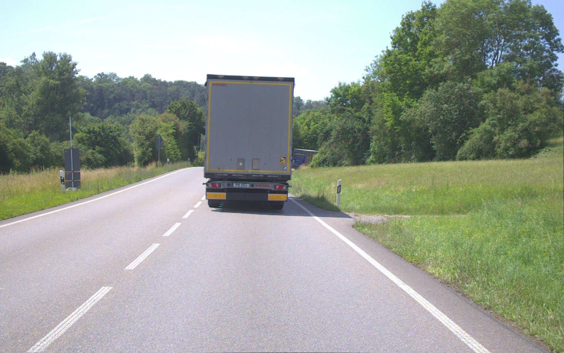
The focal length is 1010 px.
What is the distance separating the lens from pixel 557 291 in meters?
11.8

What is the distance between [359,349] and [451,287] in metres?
4.80

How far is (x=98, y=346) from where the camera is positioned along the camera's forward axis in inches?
326

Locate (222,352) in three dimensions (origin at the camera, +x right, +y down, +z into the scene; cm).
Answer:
(-47, 144, 815)

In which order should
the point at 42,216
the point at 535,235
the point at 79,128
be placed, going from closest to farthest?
the point at 535,235 → the point at 42,216 → the point at 79,128

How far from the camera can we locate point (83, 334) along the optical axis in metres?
8.73

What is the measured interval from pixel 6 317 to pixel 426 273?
262 inches

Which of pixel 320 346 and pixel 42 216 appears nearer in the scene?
pixel 320 346

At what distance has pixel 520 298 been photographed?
11313 mm

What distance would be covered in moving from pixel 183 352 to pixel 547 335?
3.36 metres

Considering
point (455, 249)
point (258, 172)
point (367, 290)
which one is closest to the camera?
point (367, 290)

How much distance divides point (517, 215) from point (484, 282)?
10622 mm

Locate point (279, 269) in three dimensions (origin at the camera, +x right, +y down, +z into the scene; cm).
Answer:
(0, 136, 1434)

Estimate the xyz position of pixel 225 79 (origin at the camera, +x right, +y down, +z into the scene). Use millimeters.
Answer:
(-1547, -2614, 28473)

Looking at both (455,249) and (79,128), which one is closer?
(455,249)

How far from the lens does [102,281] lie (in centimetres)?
1251

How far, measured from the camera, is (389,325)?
9536 millimetres

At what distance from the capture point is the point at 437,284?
13.0 metres

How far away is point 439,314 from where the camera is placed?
10345mm

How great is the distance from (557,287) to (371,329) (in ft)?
12.6

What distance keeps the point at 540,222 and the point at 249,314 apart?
1189 centimetres

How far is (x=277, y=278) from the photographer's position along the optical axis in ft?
43.4

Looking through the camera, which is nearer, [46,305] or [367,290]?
[46,305]
